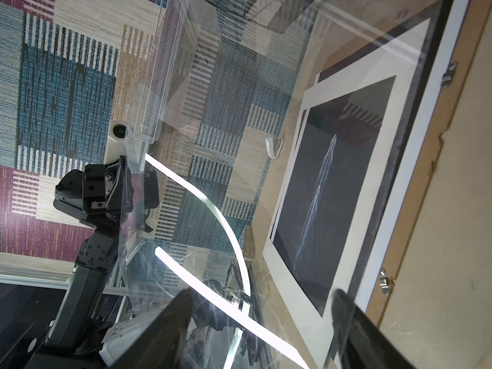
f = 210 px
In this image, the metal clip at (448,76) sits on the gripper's right.
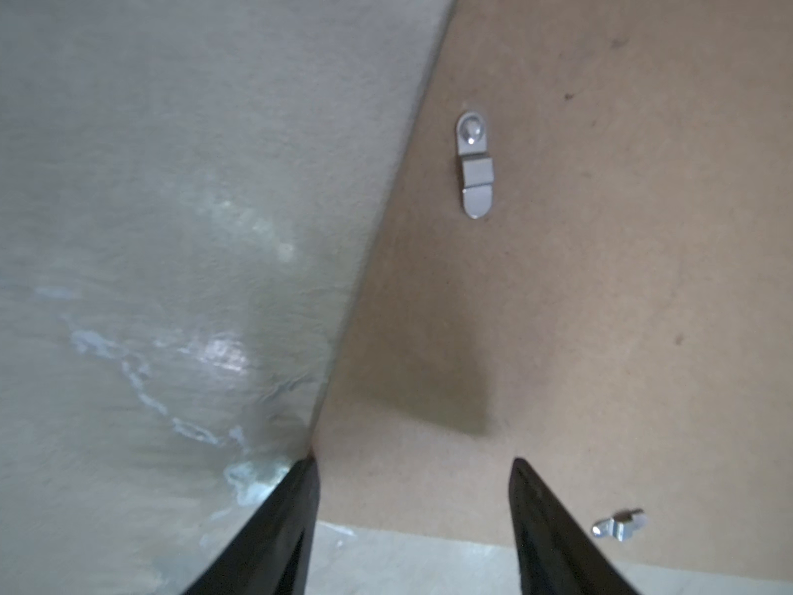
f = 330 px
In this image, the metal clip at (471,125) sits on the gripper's right.
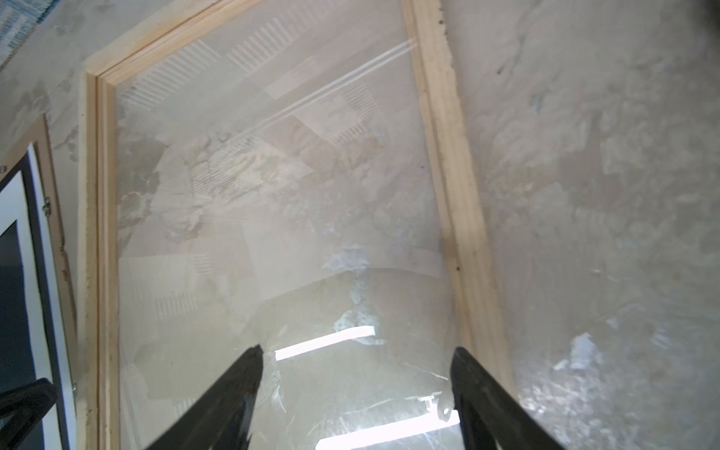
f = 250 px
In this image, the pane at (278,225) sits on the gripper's left.
